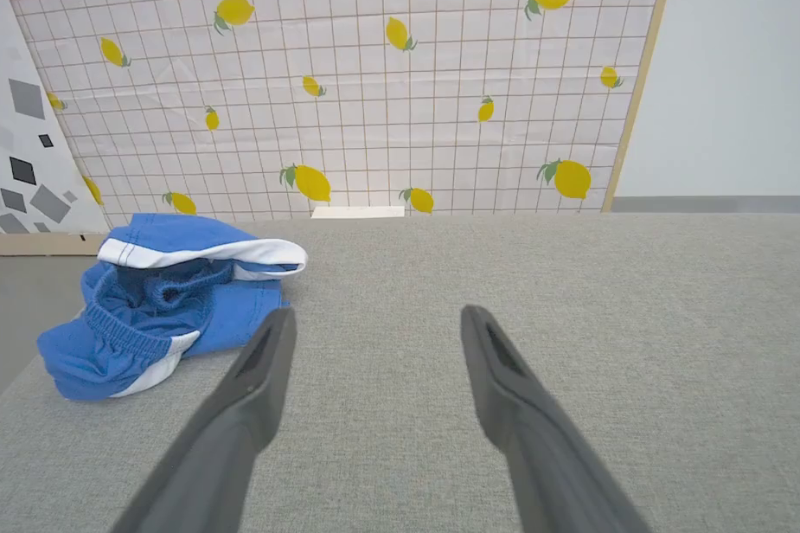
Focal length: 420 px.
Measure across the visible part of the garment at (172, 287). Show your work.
Actual span ≈ 17.6 cm
Opposite edges: (39, 348), (277, 239)
Apparent span = √((277 − 39)² + (348 − 239)²) = 262 px
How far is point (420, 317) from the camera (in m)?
0.33
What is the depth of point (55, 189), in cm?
105.0
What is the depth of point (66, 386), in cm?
28.0
